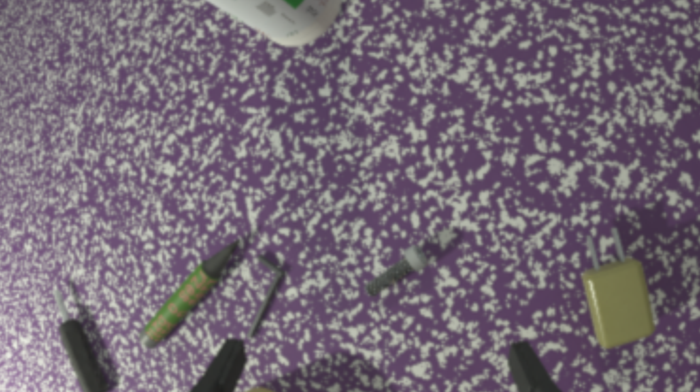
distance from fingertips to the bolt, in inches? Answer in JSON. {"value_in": 2.9}
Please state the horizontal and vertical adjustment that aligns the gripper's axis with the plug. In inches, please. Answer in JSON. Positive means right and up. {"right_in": 4.2, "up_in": 0.2}
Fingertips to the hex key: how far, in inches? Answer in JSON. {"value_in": 4.7}
